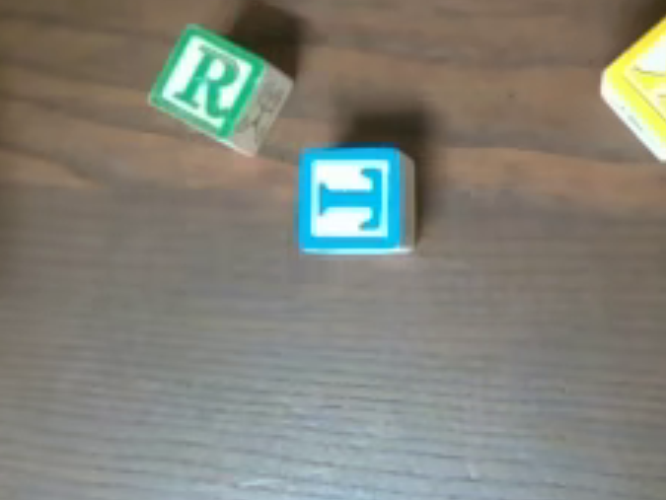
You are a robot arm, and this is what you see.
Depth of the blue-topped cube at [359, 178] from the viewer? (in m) 0.282
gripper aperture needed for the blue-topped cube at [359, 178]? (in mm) 34
